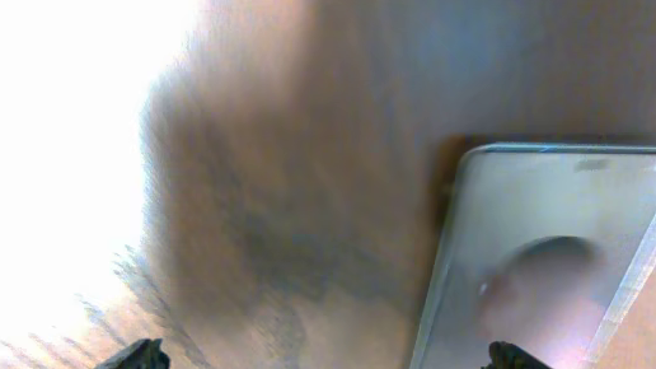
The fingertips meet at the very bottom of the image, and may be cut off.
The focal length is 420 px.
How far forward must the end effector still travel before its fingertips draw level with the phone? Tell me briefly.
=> 5 cm more.
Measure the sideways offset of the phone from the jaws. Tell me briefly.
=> 8 cm right or so.
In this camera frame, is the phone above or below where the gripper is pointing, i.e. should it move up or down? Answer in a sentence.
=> That's a move up.
